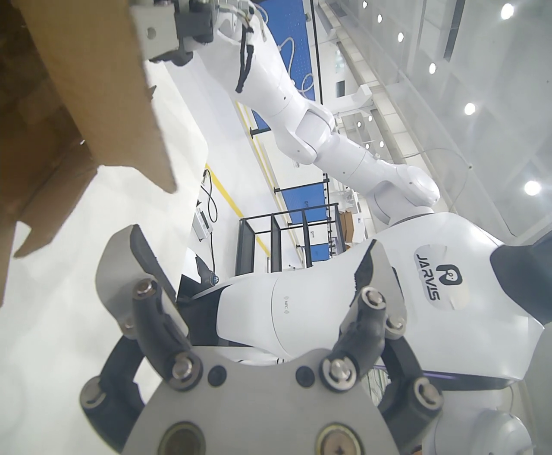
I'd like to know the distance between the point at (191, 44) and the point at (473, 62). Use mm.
4907 mm
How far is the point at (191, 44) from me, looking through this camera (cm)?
12.7 cm
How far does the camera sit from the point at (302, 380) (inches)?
2.2 in
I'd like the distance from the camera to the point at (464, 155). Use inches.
134.5 in
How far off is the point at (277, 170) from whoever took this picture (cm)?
379.0 cm
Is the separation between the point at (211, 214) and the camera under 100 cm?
no
